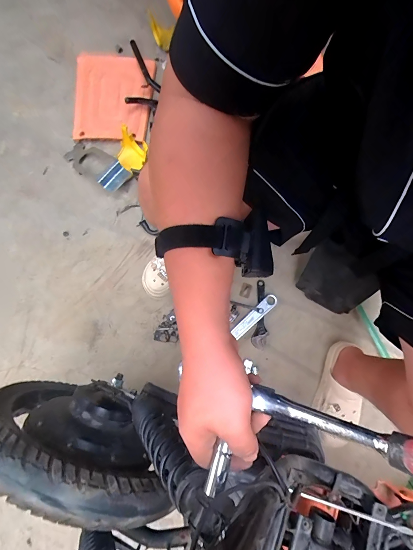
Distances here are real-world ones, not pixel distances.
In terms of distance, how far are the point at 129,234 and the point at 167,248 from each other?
650 mm

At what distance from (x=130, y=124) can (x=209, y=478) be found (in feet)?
3.40

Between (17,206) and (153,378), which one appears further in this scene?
(17,206)

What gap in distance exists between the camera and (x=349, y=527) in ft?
1.64

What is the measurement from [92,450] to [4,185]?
0.83 m

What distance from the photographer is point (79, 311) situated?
0.78 meters

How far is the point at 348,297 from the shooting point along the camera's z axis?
712 mm

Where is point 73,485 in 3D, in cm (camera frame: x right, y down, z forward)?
(-16.2, 25.8, 34.2)

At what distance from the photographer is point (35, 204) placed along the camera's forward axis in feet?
2.91

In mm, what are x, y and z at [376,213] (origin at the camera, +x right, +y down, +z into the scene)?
(178, -64, 292)

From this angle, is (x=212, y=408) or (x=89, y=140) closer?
(x=212, y=408)

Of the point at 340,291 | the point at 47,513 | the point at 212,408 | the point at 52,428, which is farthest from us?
the point at 340,291

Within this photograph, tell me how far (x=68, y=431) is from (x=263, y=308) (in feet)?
1.84

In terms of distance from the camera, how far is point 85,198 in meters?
0.87

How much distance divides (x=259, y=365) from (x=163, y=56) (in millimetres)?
1174

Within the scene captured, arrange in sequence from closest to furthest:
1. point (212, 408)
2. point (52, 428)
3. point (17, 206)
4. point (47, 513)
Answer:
point (212, 408) < point (47, 513) < point (52, 428) < point (17, 206)

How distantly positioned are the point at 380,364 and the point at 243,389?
47.7 centimetres

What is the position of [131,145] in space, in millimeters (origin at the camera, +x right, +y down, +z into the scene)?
(-241, -417, 903)

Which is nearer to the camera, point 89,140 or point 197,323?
point 197,323

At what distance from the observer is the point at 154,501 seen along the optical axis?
389mm

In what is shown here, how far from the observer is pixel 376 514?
0.46 m

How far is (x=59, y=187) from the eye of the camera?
0.89 m

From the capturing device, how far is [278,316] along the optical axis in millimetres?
829
